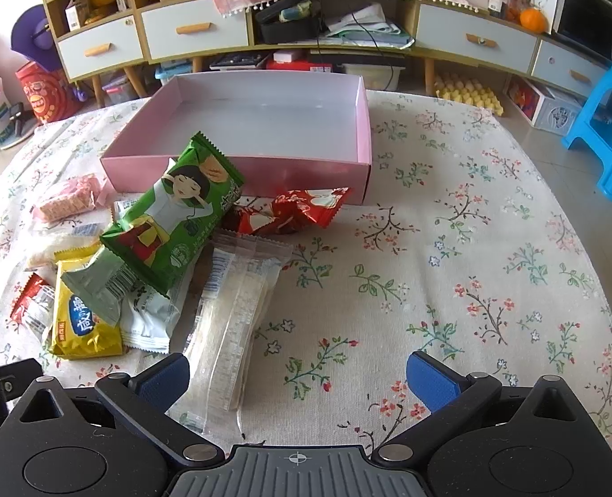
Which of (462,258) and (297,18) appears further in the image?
(297,18)

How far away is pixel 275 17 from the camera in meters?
0.875

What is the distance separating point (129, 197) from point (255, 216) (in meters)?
0.157

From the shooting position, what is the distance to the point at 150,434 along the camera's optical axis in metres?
0.057

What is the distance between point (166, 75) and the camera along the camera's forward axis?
105.8 cm

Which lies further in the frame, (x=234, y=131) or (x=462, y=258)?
(x=234, y=131)

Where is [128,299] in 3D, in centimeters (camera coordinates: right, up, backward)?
(-12.5, -3.4, -20.8)

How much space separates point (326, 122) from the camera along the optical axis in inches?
14.90

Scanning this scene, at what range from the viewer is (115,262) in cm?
19.4

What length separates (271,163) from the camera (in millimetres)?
259

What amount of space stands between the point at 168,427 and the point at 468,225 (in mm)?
285

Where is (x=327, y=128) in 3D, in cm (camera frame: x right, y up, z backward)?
(2.6, 14.1, -37.2)

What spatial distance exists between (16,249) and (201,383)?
28.2 cm

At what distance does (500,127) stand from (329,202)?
34.0 cm

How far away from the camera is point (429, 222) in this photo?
0.279m

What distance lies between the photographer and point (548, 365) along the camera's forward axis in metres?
0.192

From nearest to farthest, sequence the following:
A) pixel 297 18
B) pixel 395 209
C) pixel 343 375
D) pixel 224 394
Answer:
pixel 224 394 → pixel 343 375 → pixel 395 209 → pixel 297 18

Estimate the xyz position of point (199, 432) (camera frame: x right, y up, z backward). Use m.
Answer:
(-0.063, -0.109, -0.170)

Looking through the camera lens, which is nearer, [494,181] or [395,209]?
[395,209]

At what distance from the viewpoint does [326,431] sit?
0.569 feet

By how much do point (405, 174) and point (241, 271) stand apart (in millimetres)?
205

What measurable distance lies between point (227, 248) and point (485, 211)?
0.242 meters

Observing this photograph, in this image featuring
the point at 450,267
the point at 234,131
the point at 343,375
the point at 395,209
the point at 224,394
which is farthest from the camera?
the point at 234,131
